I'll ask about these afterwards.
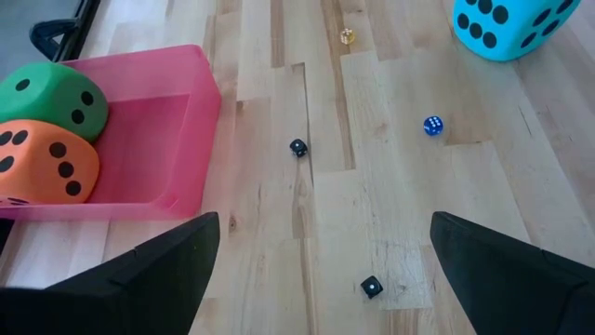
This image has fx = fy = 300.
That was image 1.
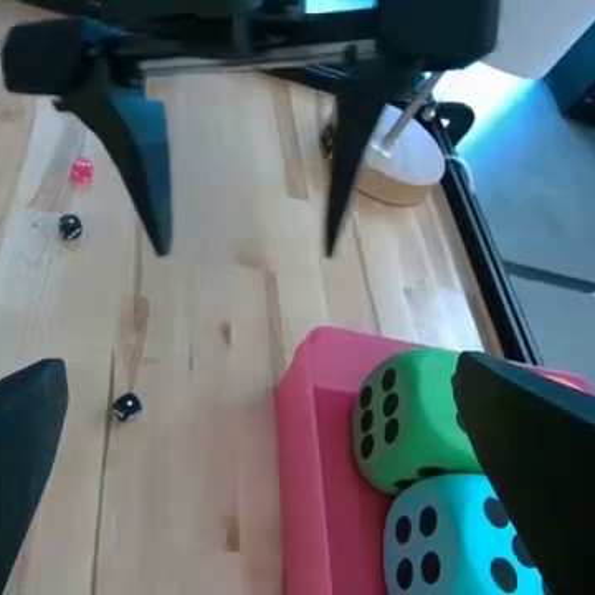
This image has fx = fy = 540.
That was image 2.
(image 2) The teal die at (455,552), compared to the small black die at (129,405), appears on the right side in the image.
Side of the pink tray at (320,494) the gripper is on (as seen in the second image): left
